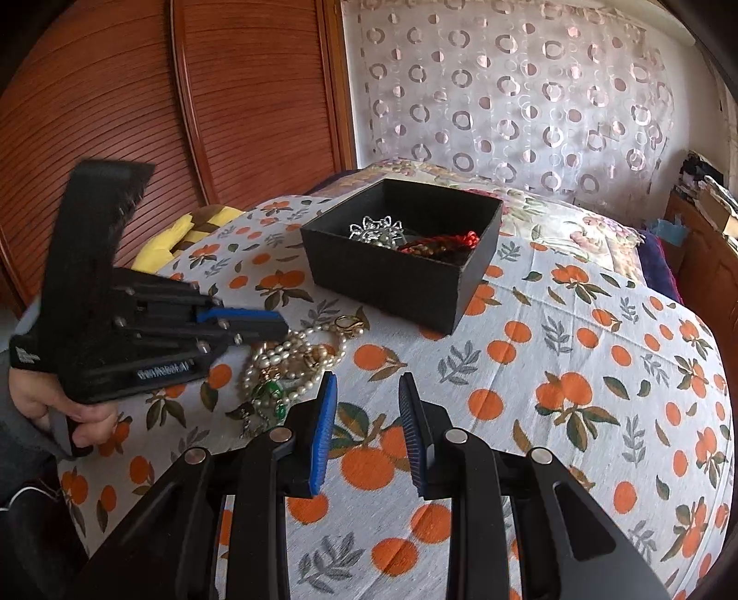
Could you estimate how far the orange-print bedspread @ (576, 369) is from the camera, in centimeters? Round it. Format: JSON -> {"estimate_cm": 15}
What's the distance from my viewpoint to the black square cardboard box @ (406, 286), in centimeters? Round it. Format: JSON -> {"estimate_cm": 18}
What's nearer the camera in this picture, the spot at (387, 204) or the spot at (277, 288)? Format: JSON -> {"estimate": "spot at (277, 288)"}
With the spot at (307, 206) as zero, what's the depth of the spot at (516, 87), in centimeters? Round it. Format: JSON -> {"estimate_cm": 81}
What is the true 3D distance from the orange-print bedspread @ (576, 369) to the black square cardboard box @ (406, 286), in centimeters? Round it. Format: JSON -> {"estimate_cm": 13}
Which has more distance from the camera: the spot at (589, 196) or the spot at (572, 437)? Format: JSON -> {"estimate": "spot at (589, 196)"}
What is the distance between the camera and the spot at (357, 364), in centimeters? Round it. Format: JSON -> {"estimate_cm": 18}
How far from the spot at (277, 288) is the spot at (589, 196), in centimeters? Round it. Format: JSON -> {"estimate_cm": 209}
